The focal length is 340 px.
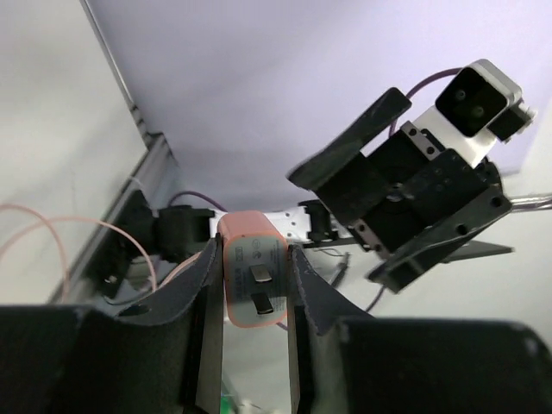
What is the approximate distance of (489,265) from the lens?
110.9 centimetres

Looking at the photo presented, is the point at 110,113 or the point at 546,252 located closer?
the point at 110,113

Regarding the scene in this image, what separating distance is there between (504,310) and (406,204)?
130.2cm

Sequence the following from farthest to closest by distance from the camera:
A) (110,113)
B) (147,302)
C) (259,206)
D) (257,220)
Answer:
1. (259,206)
2. (110,113)
3. (257,220)
4. (147,302)

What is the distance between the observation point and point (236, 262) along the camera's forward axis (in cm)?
13.6

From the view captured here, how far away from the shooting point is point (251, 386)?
63.32 inches

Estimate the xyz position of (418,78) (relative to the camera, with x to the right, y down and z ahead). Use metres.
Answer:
(0.294, -0.266, 0.685)

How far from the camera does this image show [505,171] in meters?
0.872

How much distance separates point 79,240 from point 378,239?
1.328ft

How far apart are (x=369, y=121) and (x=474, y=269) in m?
1.099

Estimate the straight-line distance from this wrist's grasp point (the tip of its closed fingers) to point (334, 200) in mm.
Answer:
139

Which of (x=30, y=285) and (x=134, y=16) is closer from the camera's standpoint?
(x=30, y=285)

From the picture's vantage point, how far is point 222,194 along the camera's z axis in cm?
86.6

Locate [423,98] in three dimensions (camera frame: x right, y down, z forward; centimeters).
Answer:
(30.7, -22.7, 69.0)

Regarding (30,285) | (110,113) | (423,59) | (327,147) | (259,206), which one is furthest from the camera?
(259,206)

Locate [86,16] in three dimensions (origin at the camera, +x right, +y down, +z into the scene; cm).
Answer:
(-30.3, -31.0, 53.7)

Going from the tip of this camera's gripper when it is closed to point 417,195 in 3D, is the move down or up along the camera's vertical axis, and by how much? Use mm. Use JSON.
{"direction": "up", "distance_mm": 28}

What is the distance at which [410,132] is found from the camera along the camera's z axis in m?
0.269

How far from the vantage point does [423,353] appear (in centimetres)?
3.1

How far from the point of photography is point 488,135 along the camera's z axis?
25.6 cm

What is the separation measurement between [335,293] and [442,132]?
0.227m

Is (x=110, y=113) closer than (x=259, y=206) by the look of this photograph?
Yes

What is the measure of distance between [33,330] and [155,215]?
2.178ft

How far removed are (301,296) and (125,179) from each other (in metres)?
0.583

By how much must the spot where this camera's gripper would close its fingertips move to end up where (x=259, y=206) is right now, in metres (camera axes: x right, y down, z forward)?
(-0.035, -0.025, 0.743)

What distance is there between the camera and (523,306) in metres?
1.236

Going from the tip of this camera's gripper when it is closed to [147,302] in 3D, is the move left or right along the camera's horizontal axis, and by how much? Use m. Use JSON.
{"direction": "left", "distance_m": 0.025}
